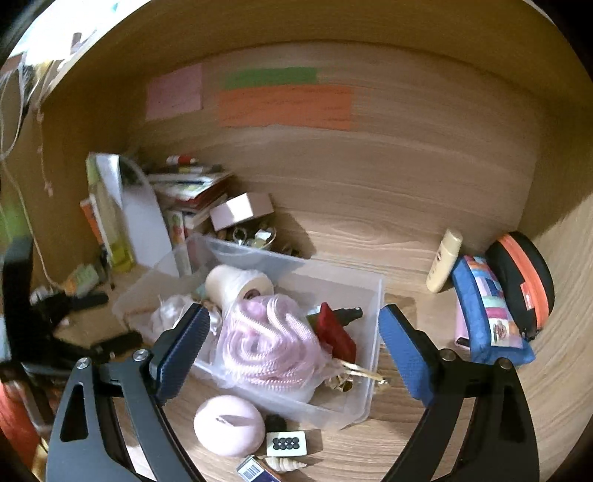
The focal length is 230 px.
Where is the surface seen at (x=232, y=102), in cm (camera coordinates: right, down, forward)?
(-9.2, -22.3, 29.5)

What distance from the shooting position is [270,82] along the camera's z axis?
0.266 m

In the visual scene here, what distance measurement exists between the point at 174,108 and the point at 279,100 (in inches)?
8.06

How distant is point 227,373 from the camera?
14.5 centimetres

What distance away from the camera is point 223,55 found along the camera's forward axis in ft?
0.821

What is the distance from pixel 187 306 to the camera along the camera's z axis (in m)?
0.211

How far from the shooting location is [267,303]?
20.6 centimetres

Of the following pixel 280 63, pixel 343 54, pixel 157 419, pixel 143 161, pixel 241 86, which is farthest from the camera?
pixel 143 161

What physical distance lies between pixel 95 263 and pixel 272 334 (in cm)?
42.2

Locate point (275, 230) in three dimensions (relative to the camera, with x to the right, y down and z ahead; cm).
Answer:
(-2.9, -2.8, 39.2)

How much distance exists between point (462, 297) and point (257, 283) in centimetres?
26.8

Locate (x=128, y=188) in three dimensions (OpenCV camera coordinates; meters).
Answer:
(-0.253, -0.089, 0.279)

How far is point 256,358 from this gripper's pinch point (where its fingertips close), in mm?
52

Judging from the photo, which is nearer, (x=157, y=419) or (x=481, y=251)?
(x=157, y=419)

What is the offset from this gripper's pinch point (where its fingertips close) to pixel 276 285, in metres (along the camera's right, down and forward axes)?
(-0.023, 0.015, 0.173)

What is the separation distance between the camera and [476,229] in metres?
0.280

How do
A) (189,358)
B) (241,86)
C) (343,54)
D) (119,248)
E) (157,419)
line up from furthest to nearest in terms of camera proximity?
(119,248) → (241,86) → (343,54) → (189,358) → (157,419)

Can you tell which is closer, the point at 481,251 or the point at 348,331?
the point at 348,331

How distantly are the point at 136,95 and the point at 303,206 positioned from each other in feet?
1.400

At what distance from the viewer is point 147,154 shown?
38.2 cm

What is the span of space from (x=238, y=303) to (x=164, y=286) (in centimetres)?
12.0

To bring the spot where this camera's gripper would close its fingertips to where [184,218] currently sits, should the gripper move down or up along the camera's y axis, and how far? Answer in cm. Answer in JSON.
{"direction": "up", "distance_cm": 7.7}

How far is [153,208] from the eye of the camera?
27.7 cm

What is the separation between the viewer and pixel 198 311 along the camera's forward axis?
0.321ft

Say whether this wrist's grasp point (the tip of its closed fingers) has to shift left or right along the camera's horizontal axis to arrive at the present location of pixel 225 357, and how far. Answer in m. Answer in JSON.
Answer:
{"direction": "left", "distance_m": 0.050}

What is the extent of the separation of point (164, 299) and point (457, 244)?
0.394 meters

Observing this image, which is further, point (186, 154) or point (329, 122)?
point (186, 154)
